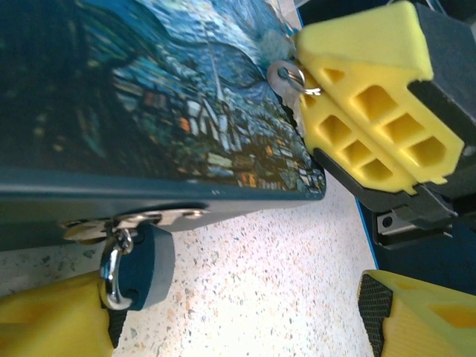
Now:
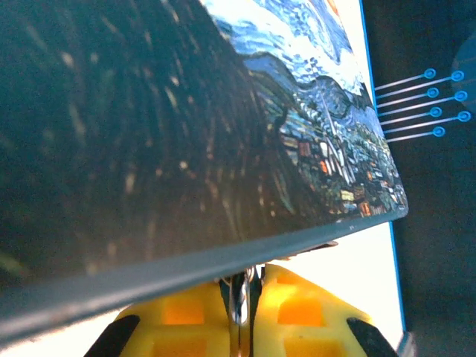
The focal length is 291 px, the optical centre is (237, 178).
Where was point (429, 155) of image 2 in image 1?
hidden
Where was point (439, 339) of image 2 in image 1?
hidden
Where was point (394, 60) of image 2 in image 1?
hidden
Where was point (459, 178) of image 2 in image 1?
hidden
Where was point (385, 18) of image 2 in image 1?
hidden
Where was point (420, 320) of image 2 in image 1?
hidden
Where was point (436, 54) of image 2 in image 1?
hidden
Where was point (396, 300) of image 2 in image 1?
hidden
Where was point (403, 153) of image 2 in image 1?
hidden
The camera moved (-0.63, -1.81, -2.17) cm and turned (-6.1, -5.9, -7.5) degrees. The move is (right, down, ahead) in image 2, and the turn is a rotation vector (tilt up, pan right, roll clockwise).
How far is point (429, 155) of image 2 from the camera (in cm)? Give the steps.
Match in image 1: hidden, so can't triangulate
Depth by eye ~ 53.2 cm
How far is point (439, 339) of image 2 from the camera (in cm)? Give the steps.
Match in image 1: hidden, so can't triangulate
Depth by eye ~ 51.3 cm
